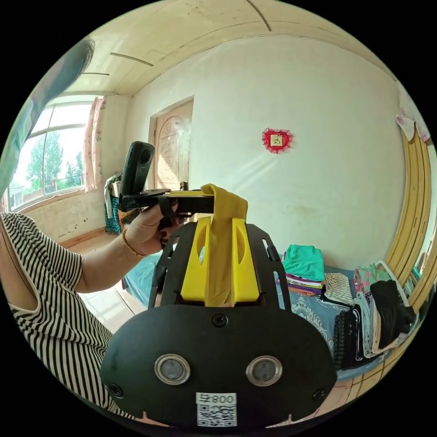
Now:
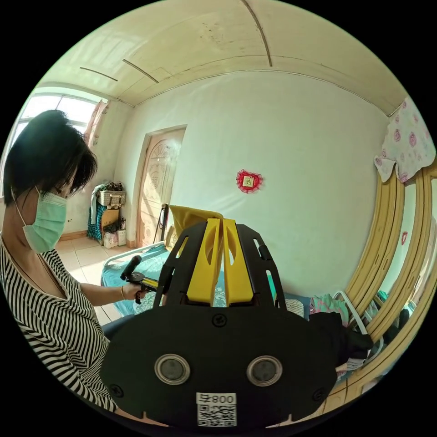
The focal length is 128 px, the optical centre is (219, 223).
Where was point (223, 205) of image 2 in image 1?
[252, 170]
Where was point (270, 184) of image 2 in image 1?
[301, 140]
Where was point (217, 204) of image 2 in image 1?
[244, 170]
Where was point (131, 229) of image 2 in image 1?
hidden
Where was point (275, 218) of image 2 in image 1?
[312, 179]
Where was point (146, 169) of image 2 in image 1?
[157, 151]
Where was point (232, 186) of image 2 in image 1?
[259, 148]
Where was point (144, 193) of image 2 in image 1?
[159, 176]
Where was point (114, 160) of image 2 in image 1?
[122, 152]
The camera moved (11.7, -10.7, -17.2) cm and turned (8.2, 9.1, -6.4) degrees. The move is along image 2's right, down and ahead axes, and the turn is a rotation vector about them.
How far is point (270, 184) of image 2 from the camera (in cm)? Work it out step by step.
Same point in image 1: (301, 140)
Lens distortion: too large to triangulate
Estimated depth ≈ 123.8 cm
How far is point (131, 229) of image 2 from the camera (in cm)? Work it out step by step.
Same point in image 1: hidden, so can't triangulate
Estimated depth ≈ 225.2 cm
